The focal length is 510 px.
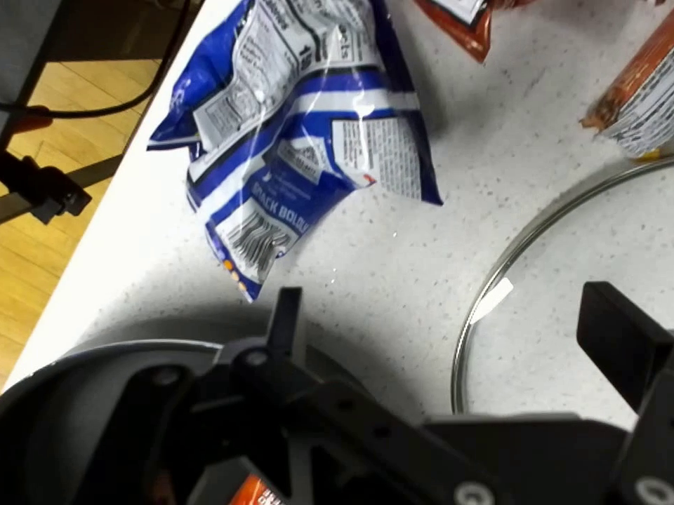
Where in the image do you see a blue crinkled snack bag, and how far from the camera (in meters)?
[312, 133], 0.241 meters

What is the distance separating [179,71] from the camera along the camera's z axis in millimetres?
271

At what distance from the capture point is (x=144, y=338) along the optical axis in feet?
0.88

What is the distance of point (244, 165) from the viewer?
0.25 metres

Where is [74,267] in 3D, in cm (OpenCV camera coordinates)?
(-15.8, 0.9, 31.4)

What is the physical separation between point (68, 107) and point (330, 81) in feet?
3.74

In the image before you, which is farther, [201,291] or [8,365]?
[8,365]

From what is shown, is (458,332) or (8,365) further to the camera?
(8,365)

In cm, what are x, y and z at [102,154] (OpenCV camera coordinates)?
(-54.6, -22.8, 120.7)

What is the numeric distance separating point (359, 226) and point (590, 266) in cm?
13.9

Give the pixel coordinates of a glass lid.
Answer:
[510,256]

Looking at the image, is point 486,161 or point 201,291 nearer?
point 486,161

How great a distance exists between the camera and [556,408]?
0.34 meters

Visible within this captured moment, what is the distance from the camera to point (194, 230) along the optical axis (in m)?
0.30

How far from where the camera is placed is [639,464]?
2.91 inches

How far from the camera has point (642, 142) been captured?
25.9cm

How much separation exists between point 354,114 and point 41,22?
0.21 m

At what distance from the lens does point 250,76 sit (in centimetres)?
24.2

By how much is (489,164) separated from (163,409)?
0.23 metres
